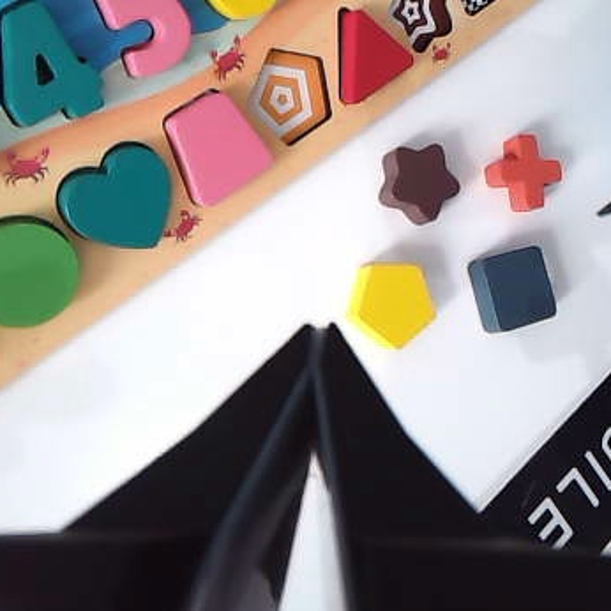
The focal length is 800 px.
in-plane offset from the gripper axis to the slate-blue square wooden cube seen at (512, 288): Right 64 mm and down 97 mm
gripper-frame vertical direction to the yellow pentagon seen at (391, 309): Down
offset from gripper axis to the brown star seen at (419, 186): Right 22 mm and down 54 mm
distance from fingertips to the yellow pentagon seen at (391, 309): 181 mm
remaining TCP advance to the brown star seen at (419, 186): 192 mm
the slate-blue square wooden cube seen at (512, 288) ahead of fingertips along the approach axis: 184 mm
